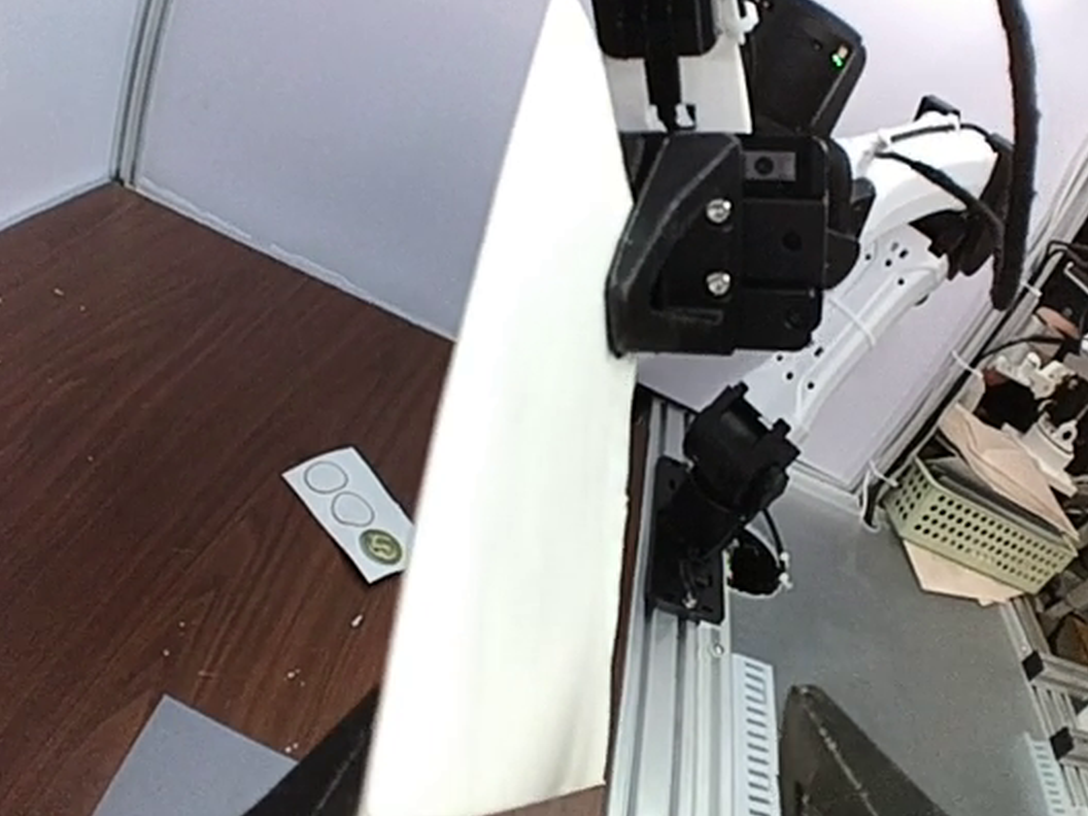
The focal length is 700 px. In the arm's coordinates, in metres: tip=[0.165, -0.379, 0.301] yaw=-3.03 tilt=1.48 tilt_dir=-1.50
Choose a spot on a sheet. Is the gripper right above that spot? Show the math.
Sheet: pixel (493, 722)
Going straight down, the gripper lands at: (582, 741)
Offset right in the picture ~ -0.020 m
Offset up in the picture ~ -0.013 m (measured parallel to the ground, though from here the point appears above the landing spot)
Picture right, in the arm's axes = (cos(yaw), sin(yaw)) = (cos(-3.03), sin(-3.03)) = (-0.994, -0.111)
Picture up, in the arm's axes = (-sin(yaw), cos(yaw)) = (0.111, -0.994)
Move = offset right * picture right + offset up * picture up = -0.020 * (-0.994, -0.111) + (-0.013) * (0.111, -0.994) = (0.018, 0.015) m
Goal = tip + move = (0.165, -0.379) + (0.018, 0.015) = (0.183, -0.364) m
Length of the move = sqrt(0.018**2 + 0.015**2) = 0.023 m
Lined up (within 0.02 m)? 0.023 >= 0.02, so no
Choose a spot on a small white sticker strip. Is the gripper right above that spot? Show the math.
Small white sticker strip: pixel (341, 491)
Going straight down, the gripper lands at: (582, 741)
Offset right in the picture ~ -0.086 m
Offset up in the picture ~ 0.314 m
Picture right, in the arm's axes = (cos(yaw), sin(yaw)) = (cos(-3.03), sin(-3.03)) = (-0.994, -0.111)
Picture up, in the arm's axes = (-sin(yaw), cos(yaw)) = (0.111, -0.994)
Move = offset right * picture right + offset up * picture up = -0.086 * (-0.994, -0.111) + 0.314 * (0.111, -0.994) = (0.120, -0.303) m
Goal = tip + move = (0.165, -0.379) + (0.120, -0.303) = (0.285, -0.682) m
Length of the move = sqrt(0.120**2 + (-0.303)**2) = 0.326 m
Lined up (within 0.02 m)? 0.326 >= 0.02, so no
